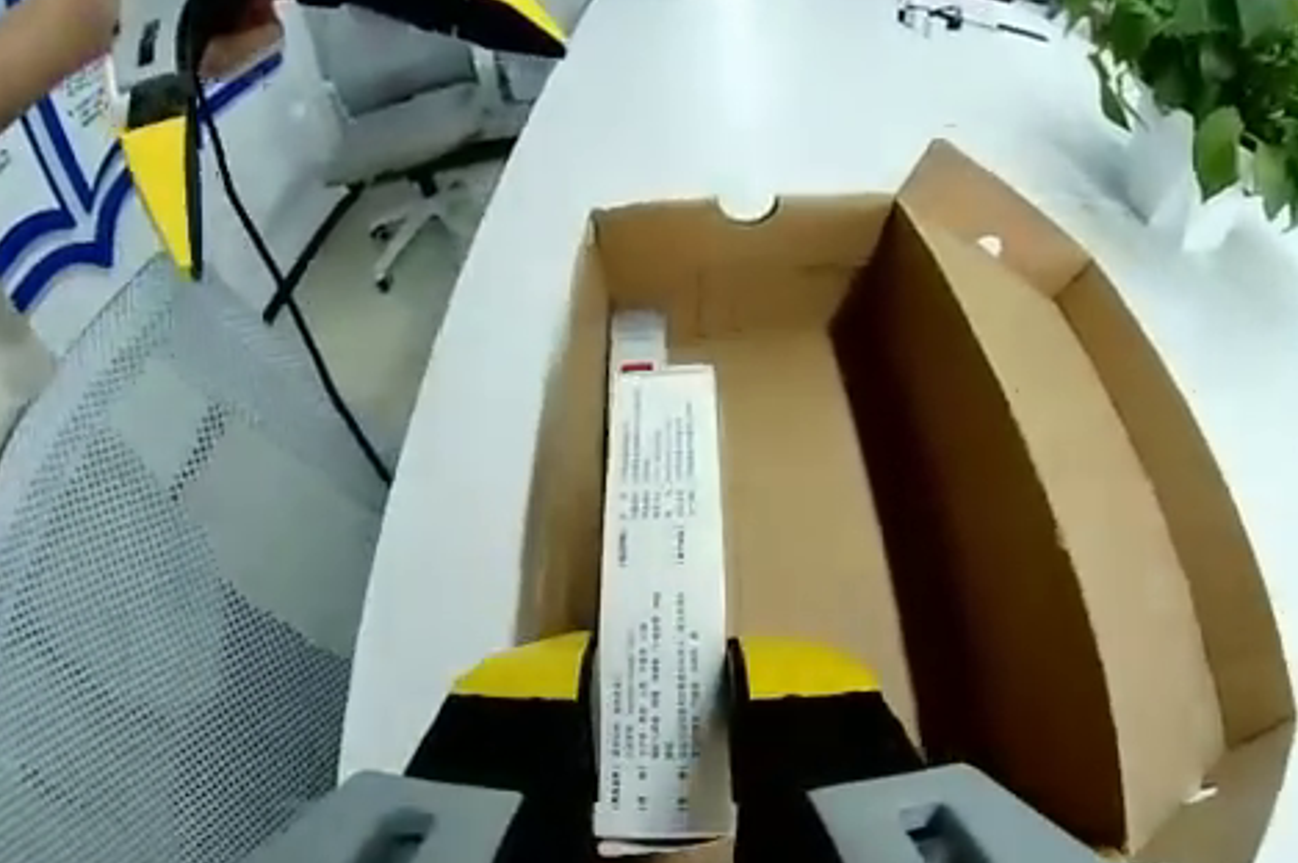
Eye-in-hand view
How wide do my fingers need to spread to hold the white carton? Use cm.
2.6cm wide.
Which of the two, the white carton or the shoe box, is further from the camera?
The farther one is the shoe box.
